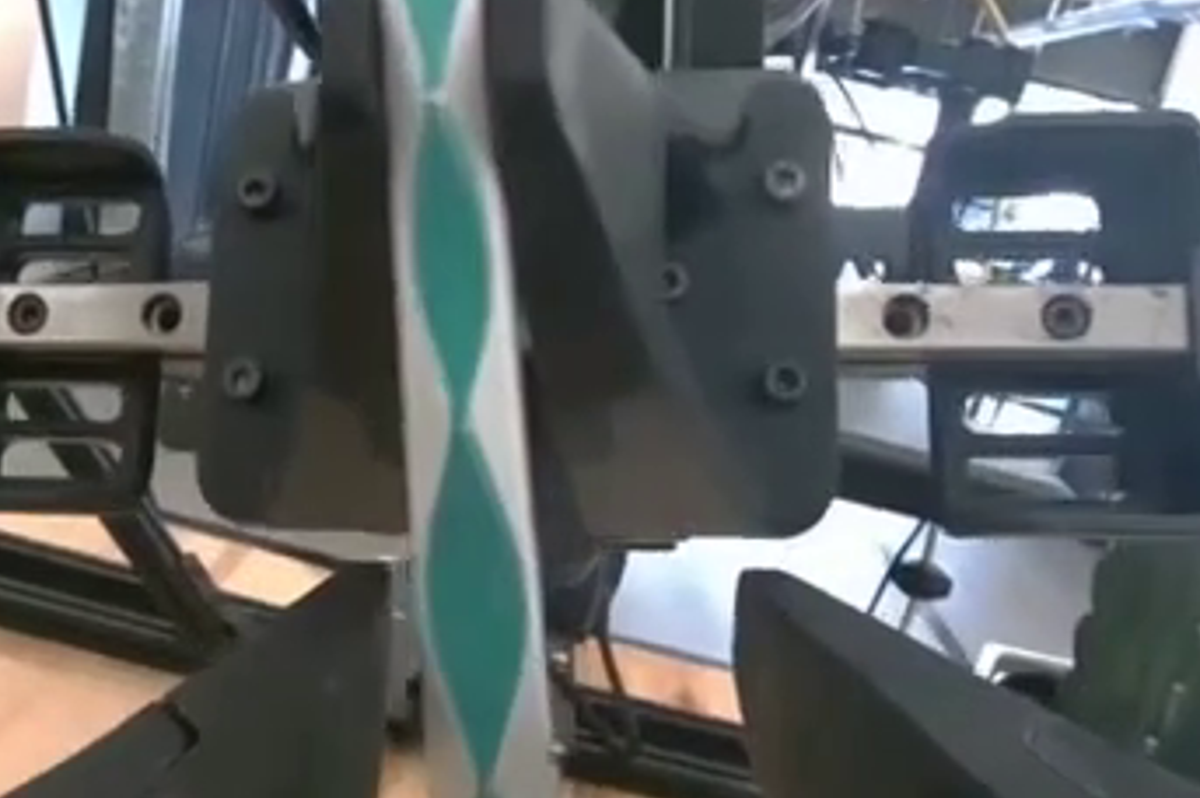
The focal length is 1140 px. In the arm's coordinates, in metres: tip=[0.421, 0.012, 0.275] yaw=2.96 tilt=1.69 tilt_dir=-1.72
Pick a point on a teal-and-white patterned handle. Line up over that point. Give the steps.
Teal-and-white patterned handle: at (463, 586)
Spot straight below the gripper: (590, 604)
Gap right in the picture ≈ -0.014 m
Gap up in the picture ≈ -0.014 m
Picture right, in the arm's axes = (cos(yaw), sin(yaw)) = (cos(2.96), sin(2.96)) = (-0.984, 0.181)
Picture up, in the arm's axes = (-sin(yaw), cos(yaw)) = (-0.181, -0.984)
Move = gap right * picture right + gap up * picture up = -0.014 * (-0.984, 0.181) + (-0.014) * (-0.181, -0.984) = (0.016, 0.011) m
Goal = tip + move = (0.421, 0.012) + (0.016, 0.011) = (0.437, 0.023) m
Length of the move = sqrt(0.016^2 + 0.011^2) = 0.019 m
Already lined up (within 0.02 m)? 0.019 < 0.02, so yes
